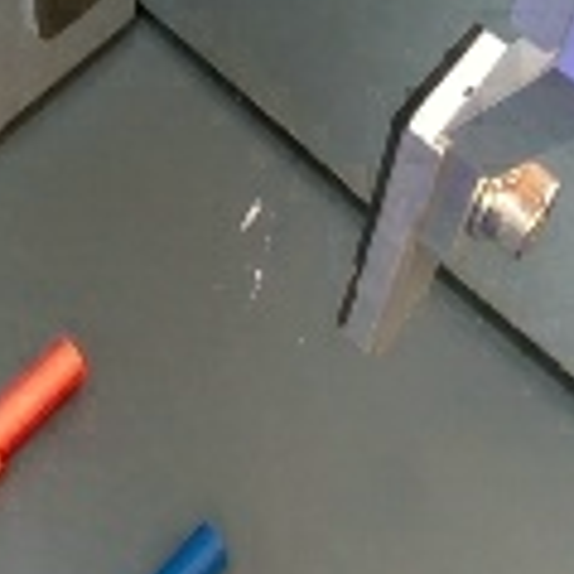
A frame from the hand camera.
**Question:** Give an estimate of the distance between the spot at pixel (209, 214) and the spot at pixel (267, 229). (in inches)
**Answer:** 1.1 in

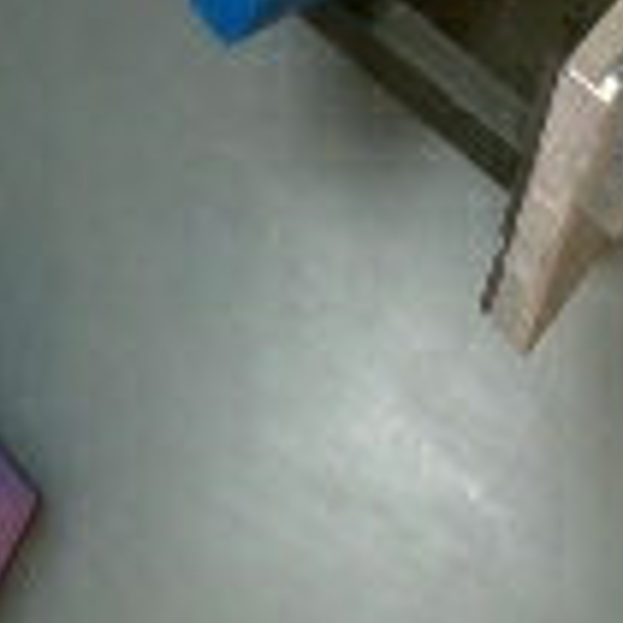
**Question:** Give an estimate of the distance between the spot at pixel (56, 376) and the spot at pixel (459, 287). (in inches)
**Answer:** 4.4 in

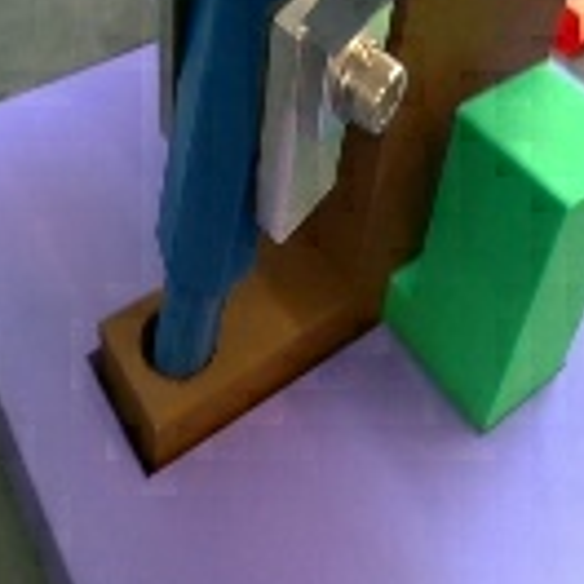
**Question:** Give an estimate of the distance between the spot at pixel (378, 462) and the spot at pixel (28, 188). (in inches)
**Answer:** 4.9 in

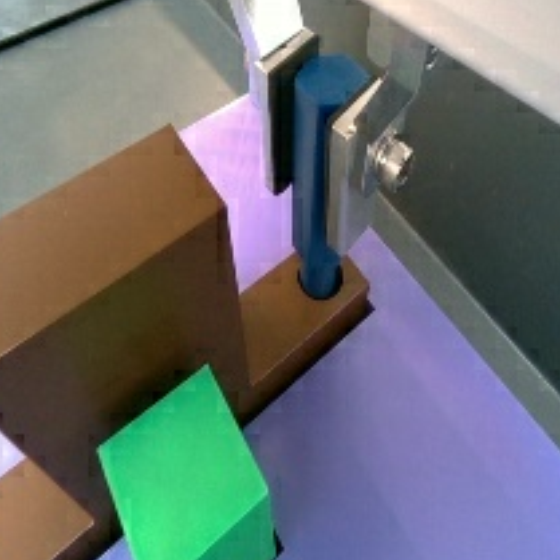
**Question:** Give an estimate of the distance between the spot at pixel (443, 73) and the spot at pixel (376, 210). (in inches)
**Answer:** 3.0 in

